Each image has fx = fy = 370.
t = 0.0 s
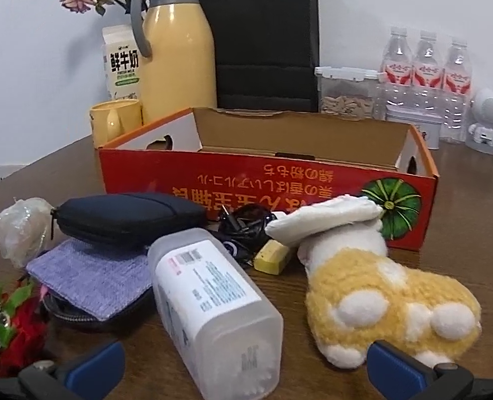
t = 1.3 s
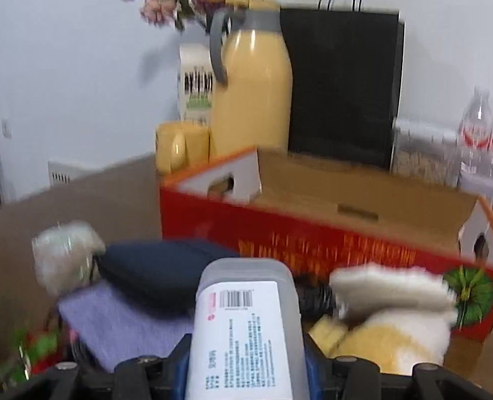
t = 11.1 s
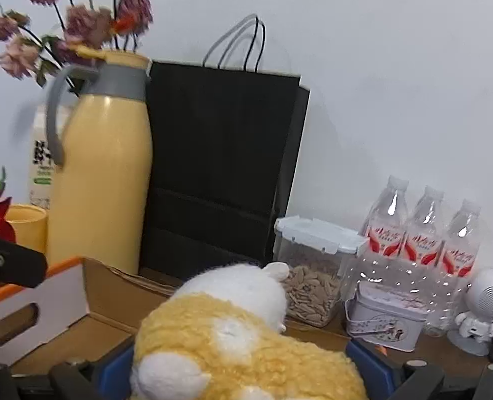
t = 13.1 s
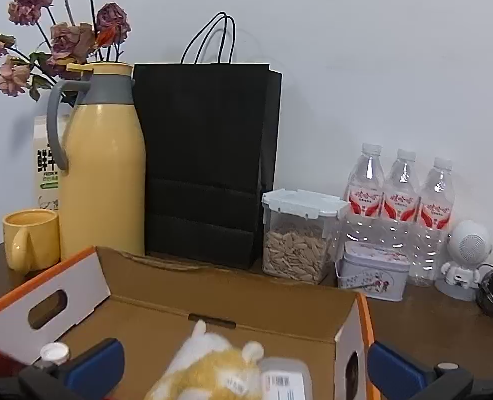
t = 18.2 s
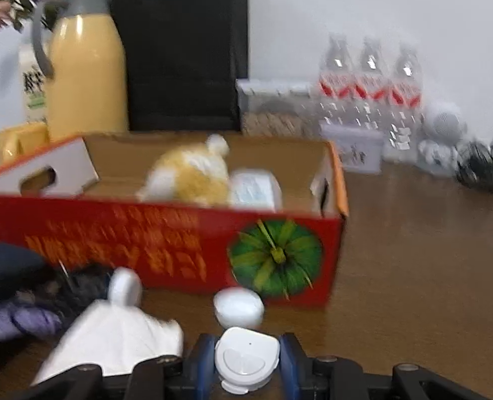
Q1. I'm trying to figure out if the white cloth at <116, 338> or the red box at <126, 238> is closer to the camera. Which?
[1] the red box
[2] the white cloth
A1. 2

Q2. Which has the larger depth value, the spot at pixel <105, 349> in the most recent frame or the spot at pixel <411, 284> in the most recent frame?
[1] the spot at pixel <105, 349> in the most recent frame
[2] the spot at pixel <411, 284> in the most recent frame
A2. 2

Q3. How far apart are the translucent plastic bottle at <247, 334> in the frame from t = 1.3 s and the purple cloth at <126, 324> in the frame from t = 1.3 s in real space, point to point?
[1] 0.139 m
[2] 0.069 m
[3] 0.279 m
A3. 1

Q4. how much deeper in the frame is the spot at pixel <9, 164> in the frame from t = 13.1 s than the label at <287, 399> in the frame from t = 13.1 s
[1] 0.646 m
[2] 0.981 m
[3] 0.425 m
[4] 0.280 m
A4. 1

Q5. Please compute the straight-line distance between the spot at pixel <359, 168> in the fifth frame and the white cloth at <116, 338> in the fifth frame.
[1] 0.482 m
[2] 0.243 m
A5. 1

